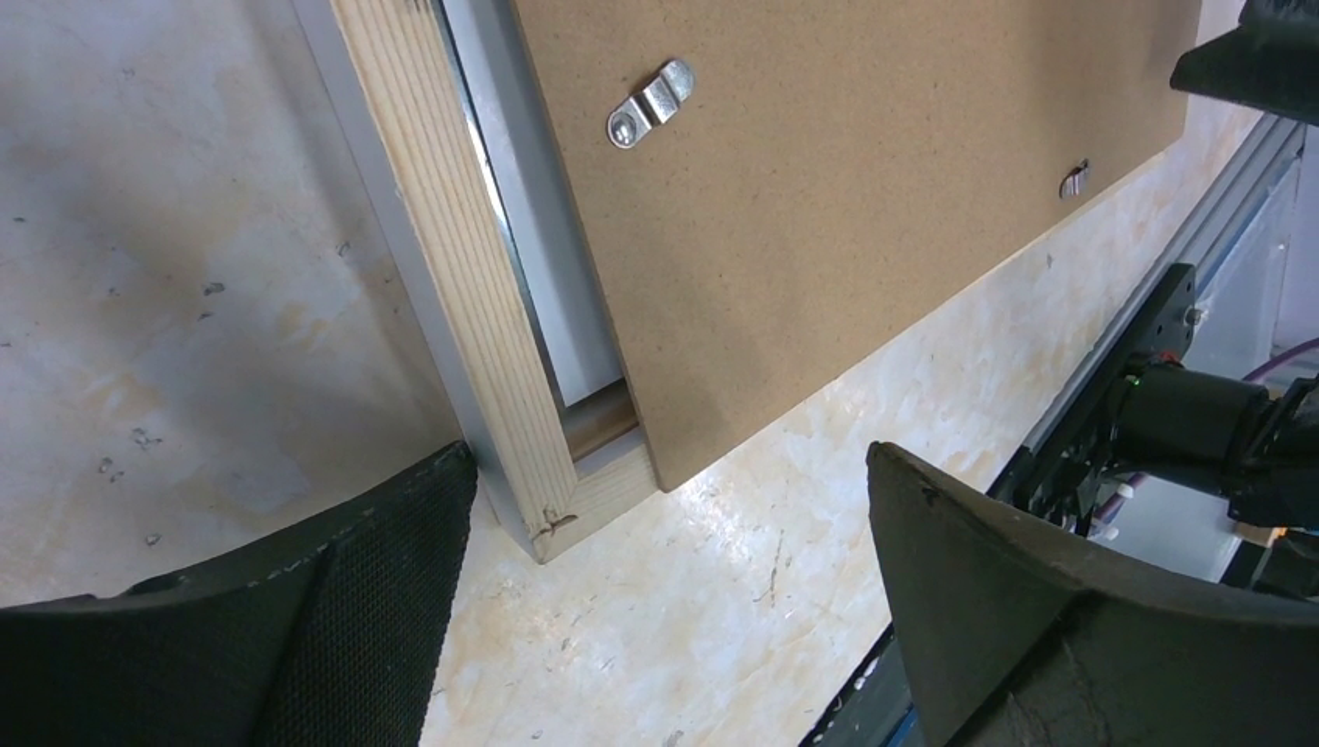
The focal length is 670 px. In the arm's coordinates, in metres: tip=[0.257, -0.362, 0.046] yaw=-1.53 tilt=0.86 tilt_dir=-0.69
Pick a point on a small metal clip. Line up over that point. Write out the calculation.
Small metal clip: pixel (647, 109)
Where the gripper would land: (648, 449)
Offset right in the image ~ -0.002 m
Offset up in the image ~ 0.073 m
Image right, in the arm's axes = (cos(yaw), sin(yaw)) = (cos(-1.53), sin(-1.53)) = (0.041, -0.999)
Image up, in the arm's axes = (-sin(yaw), cos(yaw)) = (0.999, 0.041)
Move = offset right * image right + offset up * image up = -0.002 * (0.041, -0.999) + 0.073 * (0.999, 0.041) = (0.073, 0.005) m
Goal = tip + move = (0.257, -0.362) + (0.073, 0.005) = (0.330, -0.357) m
Length of the move = sqrt(0.073**2 + 0.005**2) = 0.073 m
Lined up already (within 0.02 m)? 0.073 >= 0.02, so no
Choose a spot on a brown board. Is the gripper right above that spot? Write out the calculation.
Brown board: pixel (885, 125)
Where the gripper would land: (648, 449)
Offset right in the image ~ 0.074 m
Offset up in the image ~ 0.074 m
Image right, in the arm's axes = (cos(yaw), sin(yaw)) = (cos(-1.53), sin(-1.53)) = (0.041, -0.999)
Image up, in the arm's axes = (-sin(yaw), cos(yaw)) = (0.999, 0.041)
Move = offset right * image right + offset up * image up = 0.074 * (0.041, -0.999) + 0.074 * (0.999, 0.041) = (0.077, -0.071) m
Goal = tip + move = (0.257, -0.362) + (0.077, -0.071) = (0.334, -0.433) m
Length of the move = sqrt(0.077**2 + (-0.071)**2) = 0.105 m
Lined up (within 0.02 m)? 0.105 >= 0.02, so no
